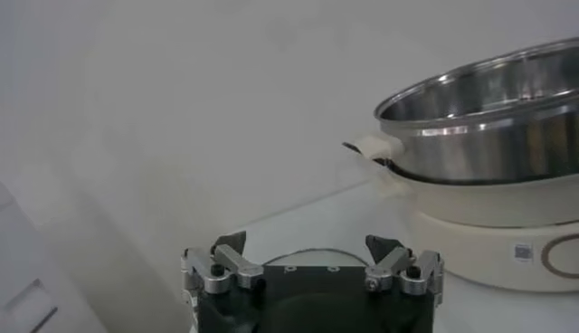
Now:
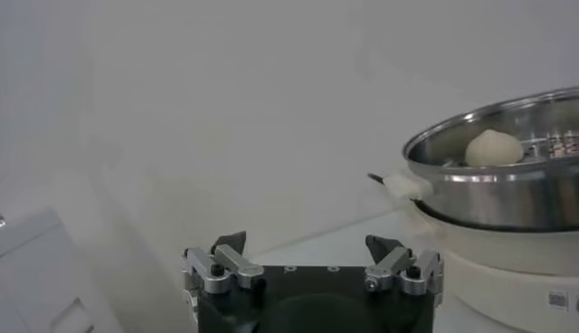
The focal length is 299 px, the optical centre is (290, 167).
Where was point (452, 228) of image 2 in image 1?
[423, 186]
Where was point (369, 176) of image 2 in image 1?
[344, 145]
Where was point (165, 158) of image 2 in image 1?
[129, 131]
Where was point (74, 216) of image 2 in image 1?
[33, 195]
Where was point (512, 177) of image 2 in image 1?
[482, 127]
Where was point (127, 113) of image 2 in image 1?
[84, 81]
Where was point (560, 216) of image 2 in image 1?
[527, 165]
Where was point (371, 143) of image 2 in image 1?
[346, 112]
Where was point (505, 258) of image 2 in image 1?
[474, 214]
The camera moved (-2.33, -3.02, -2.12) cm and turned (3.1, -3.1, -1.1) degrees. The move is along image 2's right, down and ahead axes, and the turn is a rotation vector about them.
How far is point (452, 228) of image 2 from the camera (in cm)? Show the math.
Match in image 1: (423, 186)
Lens distortion: small
With the camera's turn undone = (423, 186) rotated by (-3.1, 3.1, 1.1) degrees = (443, 206)
Shift in y = 206 - 228 = -22 px
Pixels from centre = 206 - 167 = 39 px
Depth = (focal length * move down - pixels from centre * move ahead) / shift = (299 * (-3.02) - 39 * (-2.12)) / (-22) = (-902.98 - (-82.68)) / (-22) = -820.3 / (-22) = 37.3 cm
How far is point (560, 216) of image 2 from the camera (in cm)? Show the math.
Match in image 1: (527, 165)
Lens distortion: small
With the camera's turn undone = (527, 165) rotated by (-3.1, 3.1, 1.1) degrees = (555, 186)
Shift in y = 186 - 216 = -30 px
Pixels from centre = 186 - 167 = 19 px
Depth = (focal length * move down - pixels from centre * move ahead) / shift = (299 * (-3.02) - 19 * (-2.12)) / (-30) = (-902.98 - (-40.28)) / (-30) = -862.7 / (-30) = 28.8 cm
